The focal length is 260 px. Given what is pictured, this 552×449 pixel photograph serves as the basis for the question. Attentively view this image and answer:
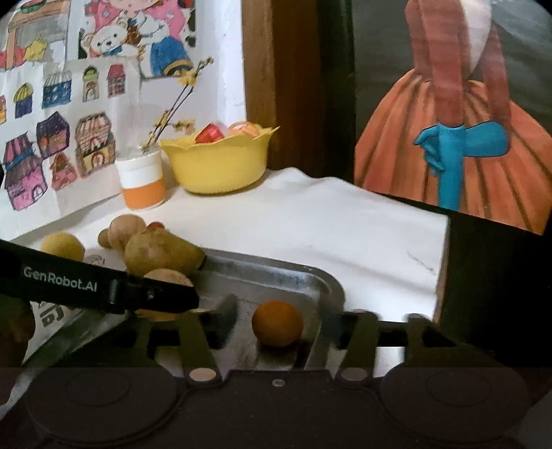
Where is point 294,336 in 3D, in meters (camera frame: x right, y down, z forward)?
(0.009, 0.056, 0.141)

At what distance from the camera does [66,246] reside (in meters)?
0.213

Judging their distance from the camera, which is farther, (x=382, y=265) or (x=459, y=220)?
(x=459, y=220)

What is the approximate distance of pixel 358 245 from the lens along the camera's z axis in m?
0.280

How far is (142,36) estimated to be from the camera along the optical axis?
12.64 inches

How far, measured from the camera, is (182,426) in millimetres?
38

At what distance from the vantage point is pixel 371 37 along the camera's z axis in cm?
46.9

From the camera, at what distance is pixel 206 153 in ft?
1.182

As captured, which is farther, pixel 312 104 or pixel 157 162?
pixel 312 104

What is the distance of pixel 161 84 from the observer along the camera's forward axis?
0.401 metres

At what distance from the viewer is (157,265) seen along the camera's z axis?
0.202 metres

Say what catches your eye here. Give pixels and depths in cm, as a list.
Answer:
- small orange fruit (278, 323): 13.3 cm
- metal tray (276, 273): 22.1 cm

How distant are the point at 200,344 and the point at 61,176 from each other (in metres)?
0.410

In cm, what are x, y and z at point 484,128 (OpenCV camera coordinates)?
(49.0, -26.2, 42.4)

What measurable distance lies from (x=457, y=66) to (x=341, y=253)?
1.844 feet

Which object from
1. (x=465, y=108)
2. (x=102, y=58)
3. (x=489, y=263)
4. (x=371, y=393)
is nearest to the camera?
(x=371, y=393)

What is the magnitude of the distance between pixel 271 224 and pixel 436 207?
19.69 inches

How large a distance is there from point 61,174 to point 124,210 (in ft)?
0.459
